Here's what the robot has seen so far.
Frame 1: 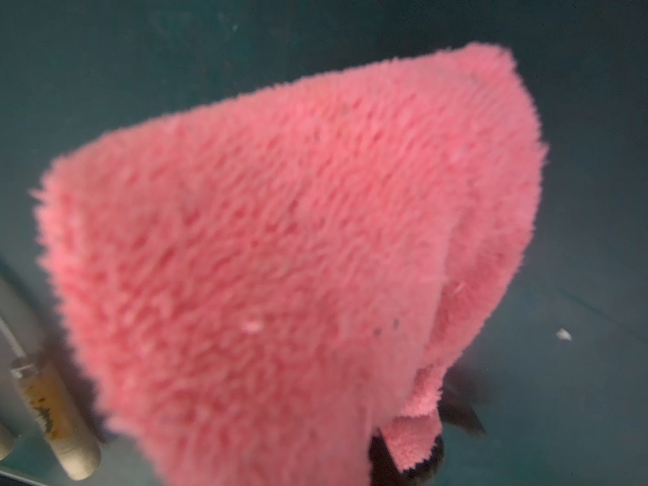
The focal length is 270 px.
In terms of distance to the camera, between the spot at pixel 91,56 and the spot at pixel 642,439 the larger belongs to the spot at pixel 642,439.
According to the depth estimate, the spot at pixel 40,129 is 11.9 cm from the camera.
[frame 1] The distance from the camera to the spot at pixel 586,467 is 14.9 cm.
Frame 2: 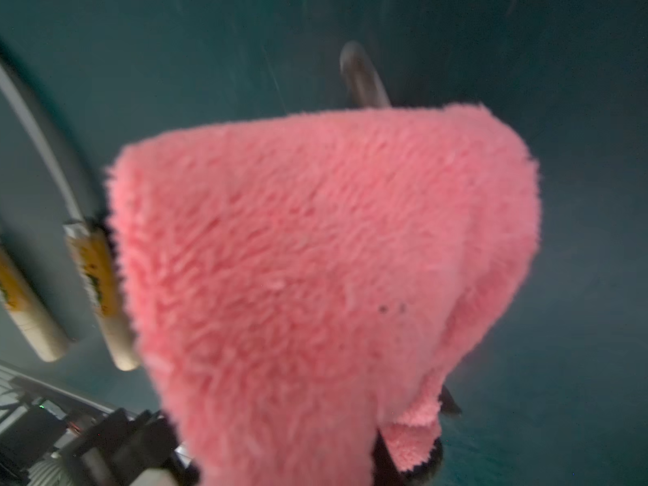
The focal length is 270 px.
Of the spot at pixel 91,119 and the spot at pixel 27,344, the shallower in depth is the spot at pixel 91,119.
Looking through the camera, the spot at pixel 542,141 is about 10.4 cm away.
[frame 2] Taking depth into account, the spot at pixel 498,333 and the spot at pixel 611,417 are 7.4 cm apart.
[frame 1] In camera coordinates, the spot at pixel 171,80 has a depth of 9.9 cm.
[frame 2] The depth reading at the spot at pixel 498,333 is 14.6 cm.
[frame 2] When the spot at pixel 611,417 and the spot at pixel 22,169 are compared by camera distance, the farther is the spot at pixel 22,169.
